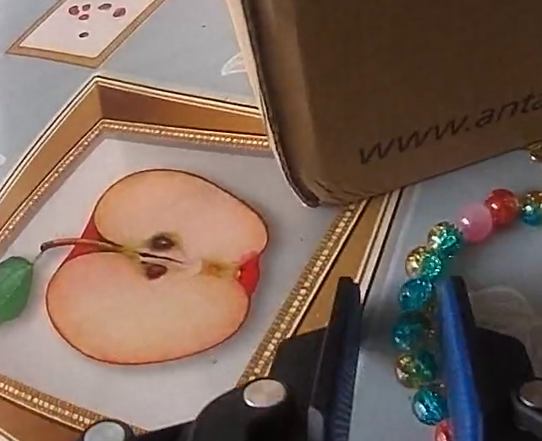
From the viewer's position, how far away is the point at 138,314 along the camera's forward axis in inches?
5.60

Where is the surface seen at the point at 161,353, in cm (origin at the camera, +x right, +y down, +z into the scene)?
(-3.0, 3.5, 13.5)

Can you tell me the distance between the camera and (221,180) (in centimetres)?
16.4

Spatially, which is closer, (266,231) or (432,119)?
(432,119)

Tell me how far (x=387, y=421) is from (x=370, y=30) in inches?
3.50

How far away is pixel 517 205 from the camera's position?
136 mm

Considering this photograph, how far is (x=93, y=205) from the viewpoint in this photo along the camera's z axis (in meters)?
0.167

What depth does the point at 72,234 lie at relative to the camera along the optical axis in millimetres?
161

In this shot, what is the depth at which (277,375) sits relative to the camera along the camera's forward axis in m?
0.091

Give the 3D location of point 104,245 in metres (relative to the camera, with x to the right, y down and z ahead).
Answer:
(-0.052, 0.008, 0.157)

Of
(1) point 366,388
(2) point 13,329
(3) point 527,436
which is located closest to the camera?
(3) point 527,436

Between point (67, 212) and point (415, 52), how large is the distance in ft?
0.402

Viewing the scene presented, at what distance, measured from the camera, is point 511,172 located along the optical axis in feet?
0.480

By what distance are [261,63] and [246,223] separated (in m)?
0.060

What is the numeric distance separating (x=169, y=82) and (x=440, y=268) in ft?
0.411

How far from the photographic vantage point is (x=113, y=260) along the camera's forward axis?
153mm

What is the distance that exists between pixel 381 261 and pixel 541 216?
0.158 feet

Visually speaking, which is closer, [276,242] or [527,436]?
[527,436]

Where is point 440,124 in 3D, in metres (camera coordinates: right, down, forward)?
(0.044, -0.025, 0.129)

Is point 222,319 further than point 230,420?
Yes

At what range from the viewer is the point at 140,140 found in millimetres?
180

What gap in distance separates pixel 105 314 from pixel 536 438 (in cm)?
11.6

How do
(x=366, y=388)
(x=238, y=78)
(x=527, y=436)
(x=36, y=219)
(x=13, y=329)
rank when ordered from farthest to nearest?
(x=238, y=78), (x=36, y=219), (x=13, y=329), (x=366, y=388), (x=527, y=436)
